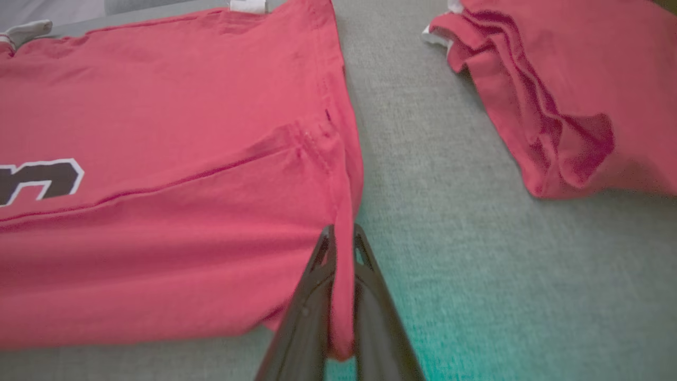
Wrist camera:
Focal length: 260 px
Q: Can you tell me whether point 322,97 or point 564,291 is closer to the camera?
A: Point 564,291
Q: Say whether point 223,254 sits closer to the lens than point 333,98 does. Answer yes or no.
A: Yes
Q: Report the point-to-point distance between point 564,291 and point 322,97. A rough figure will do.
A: 0.14 metres
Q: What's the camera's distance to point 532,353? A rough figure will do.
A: 0.09 metres
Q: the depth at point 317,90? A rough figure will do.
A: 0.15 metres
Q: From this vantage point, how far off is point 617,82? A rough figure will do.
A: 0.11 metres
